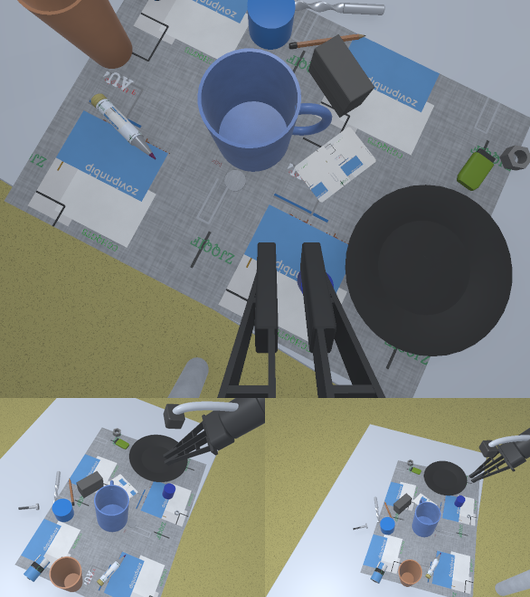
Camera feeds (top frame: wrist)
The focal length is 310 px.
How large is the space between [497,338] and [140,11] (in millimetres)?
581

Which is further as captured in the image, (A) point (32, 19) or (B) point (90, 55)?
(A) point (32, 19)

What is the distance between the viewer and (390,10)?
0.393 meters

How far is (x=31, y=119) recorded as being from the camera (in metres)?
0.378

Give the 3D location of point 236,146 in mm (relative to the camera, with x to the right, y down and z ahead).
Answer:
(-24, -44, 263)

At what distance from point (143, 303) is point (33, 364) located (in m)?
0.461

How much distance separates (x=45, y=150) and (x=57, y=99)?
0.064m

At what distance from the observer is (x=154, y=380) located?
3.881 ft

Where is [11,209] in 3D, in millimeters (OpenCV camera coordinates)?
(-998, 41, 1238)

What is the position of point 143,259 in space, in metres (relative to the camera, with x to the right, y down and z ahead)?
(-0.140, 0.070, 0.363)

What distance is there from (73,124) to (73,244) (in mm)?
1030

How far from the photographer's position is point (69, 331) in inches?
47.16

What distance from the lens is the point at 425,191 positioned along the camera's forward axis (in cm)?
35.8

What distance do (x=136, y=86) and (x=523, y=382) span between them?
571mm

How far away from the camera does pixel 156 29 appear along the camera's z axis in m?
0.389

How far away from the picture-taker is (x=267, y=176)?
0.373 m

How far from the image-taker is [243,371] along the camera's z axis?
46.76 inches

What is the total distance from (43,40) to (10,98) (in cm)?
8.1

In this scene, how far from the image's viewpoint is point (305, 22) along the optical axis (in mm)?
391
